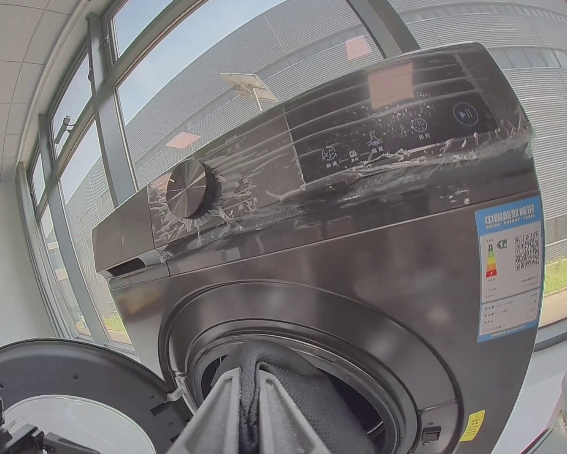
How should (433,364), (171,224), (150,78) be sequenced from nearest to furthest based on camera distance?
(433,364), (171,224), (150,78)

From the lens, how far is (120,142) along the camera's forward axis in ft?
3.69

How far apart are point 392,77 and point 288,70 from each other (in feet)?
2.65

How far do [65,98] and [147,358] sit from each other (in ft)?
9.05

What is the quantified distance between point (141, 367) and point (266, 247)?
1.000 feet

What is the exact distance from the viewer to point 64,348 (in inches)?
7.35

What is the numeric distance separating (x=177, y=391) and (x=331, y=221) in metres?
0.38

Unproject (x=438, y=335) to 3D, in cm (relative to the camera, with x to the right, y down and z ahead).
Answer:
(13.6, 8.6, 15.7)

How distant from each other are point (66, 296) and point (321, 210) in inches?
136.81

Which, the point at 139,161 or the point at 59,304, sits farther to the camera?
the point at 59,304

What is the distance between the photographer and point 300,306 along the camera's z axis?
19.8 centimetres

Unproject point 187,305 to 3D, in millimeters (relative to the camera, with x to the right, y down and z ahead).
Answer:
(-121, 98, 248)

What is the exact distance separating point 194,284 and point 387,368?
226 millimetres

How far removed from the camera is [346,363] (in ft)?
0.63

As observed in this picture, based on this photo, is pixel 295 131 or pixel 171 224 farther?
pixel 171 224

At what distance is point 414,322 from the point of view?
6.44 inches

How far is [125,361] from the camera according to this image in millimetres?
245

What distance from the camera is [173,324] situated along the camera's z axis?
26.7 cm

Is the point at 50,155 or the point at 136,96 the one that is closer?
the point at 136,96

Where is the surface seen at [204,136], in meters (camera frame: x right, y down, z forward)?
(-0.349, -0.426, 0.944)

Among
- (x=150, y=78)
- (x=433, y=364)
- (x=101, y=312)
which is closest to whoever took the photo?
(x=433, y=364)

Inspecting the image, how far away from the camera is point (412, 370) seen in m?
0.17

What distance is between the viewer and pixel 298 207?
0.17m
